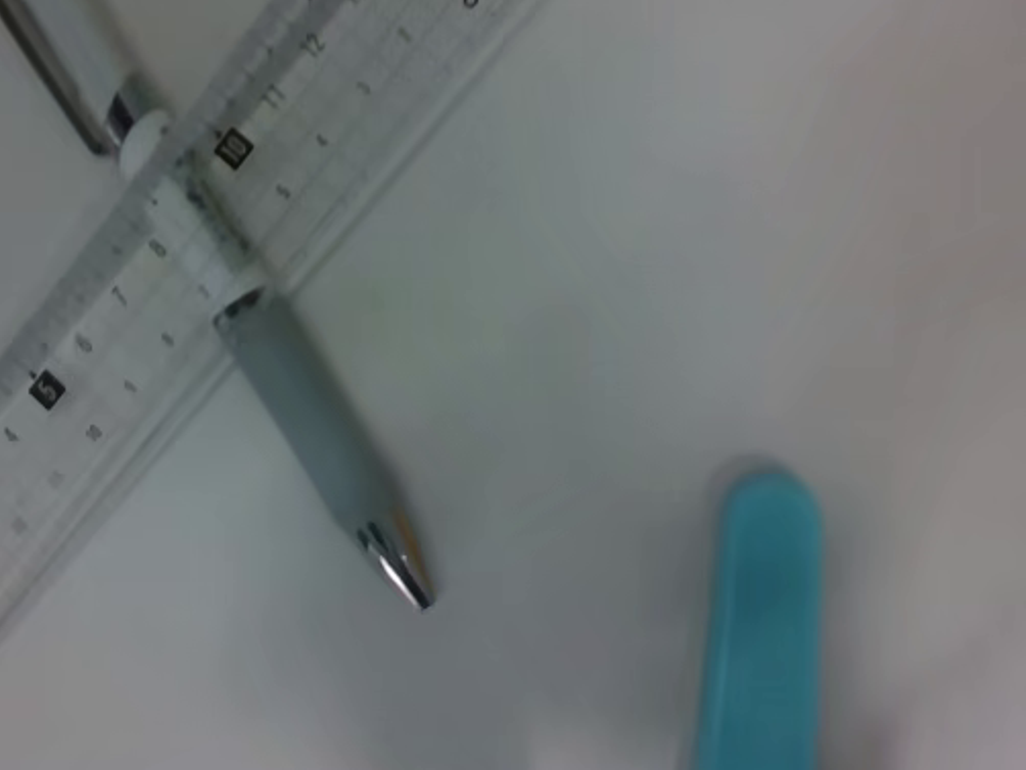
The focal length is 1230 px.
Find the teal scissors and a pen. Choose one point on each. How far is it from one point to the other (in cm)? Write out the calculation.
Teal scissors: pixel (765, 615), depth ~ 17.6 cm
Pen: pixel (323, 454), depth ~ 19.2 cm
Offset in the image plane ~ 6.6 cm
Depth offset = 19.2 - 17.6 = 1.6 cm
Distance = sqrt(offset in the image plane**2 + depth offset**2) = sqrt(6.6**2 + 1.6**2) = 6.8 cm
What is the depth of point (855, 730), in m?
0.18
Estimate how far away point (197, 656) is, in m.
0.20
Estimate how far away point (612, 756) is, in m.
0.19
